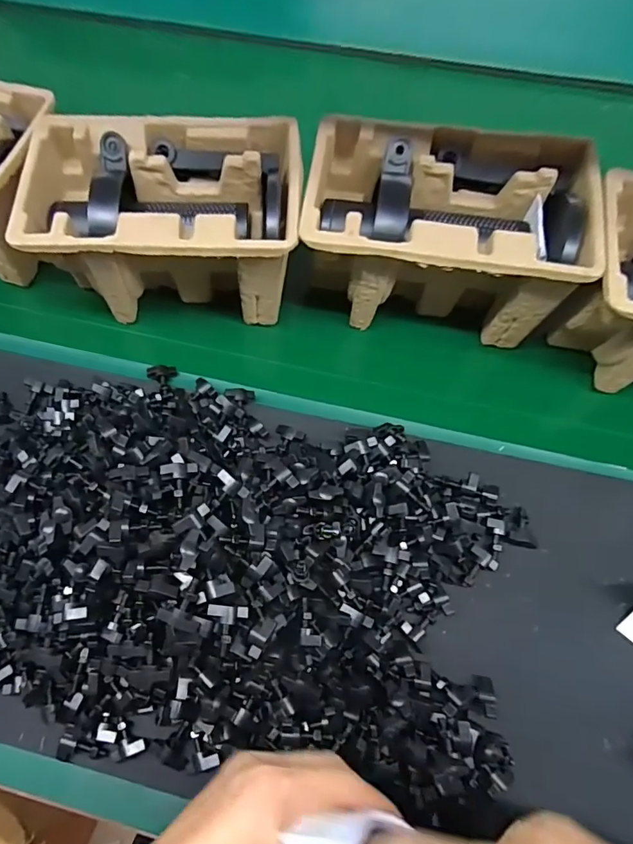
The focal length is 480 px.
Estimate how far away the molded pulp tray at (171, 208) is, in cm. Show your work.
Endpoints: (8, 219), (298, 219)
True span ~ 25.9 cm
Apparent span = 298 - 8 = 290 px
Depth = focal length * true span / apparent span = 480 * 25.9 / 290 = 42.9 cm
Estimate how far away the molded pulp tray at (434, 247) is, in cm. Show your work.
Endpoints: (299, 232), (604, 232)
True span ~ 26.6 cm
Apparent span = 604 - 299 = 305 px
Depth = focal length * true span / apparent span = 480 * 26.6 / 305 = 41.9 cm
